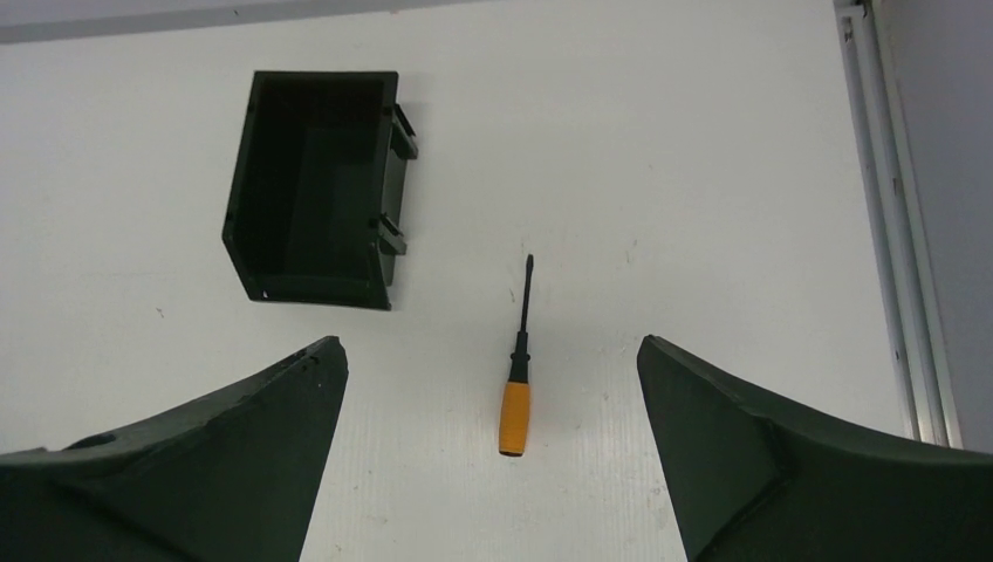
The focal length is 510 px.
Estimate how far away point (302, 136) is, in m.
0.458
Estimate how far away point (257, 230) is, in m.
0.402
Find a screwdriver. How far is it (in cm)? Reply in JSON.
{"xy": [515, 412], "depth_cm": 38.0}
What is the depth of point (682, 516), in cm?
11.6
